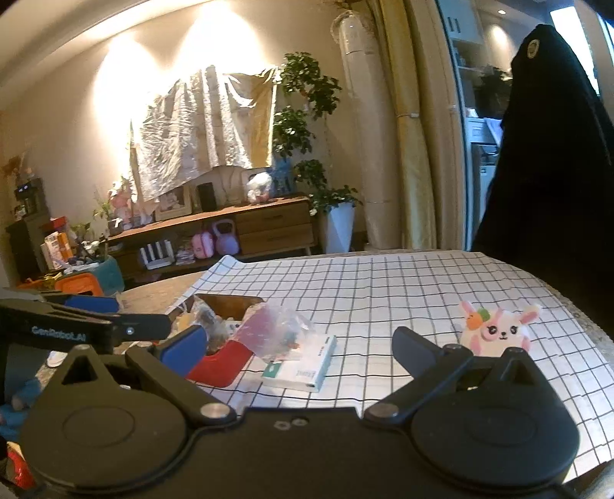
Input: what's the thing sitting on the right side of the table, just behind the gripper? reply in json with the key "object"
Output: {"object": "pink bunny toy"}
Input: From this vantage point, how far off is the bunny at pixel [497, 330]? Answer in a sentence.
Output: From the lens, the bunny at pixel [497, 330] is about 29.6 centimeters away.
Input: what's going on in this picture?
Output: a robot gripper is reaching toward a table with a white grid-patterned cloth that holds a cluttered box and a pink bunny toy, with a living room in the background.
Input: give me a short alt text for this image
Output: robot gripper over a cluttered table at home
